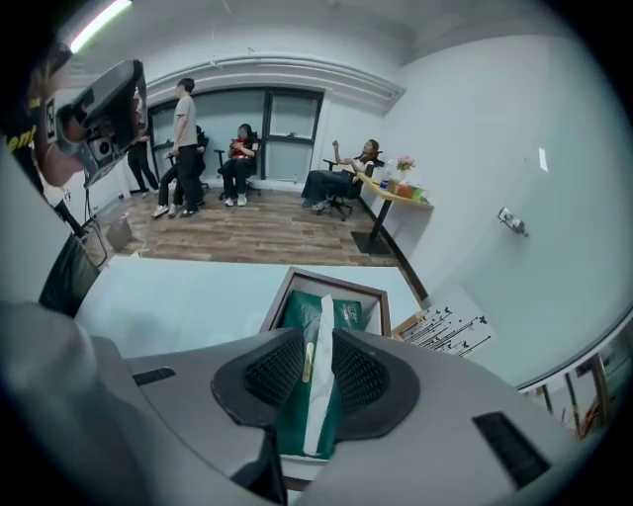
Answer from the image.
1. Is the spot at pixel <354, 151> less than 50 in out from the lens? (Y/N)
N
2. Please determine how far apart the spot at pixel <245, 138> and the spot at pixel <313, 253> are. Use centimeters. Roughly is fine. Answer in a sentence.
The direct distance between the spot at pixel <245, 138> and the spot at pixel <313, 253> works out to 202 cm.
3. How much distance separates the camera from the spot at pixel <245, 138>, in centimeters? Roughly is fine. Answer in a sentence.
In this image, the depth of the spot at pixel <245, 138> is roughly 181 cm.
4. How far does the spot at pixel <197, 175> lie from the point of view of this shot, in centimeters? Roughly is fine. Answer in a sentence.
The z-distance from the camera to the spot at pixel <197, 175> is 150 cm.
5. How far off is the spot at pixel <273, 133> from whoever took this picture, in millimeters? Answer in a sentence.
The z-distance from the camera to the spot at pixel <273, 133> is 2172 mm.
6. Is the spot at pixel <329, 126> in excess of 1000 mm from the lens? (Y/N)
Y
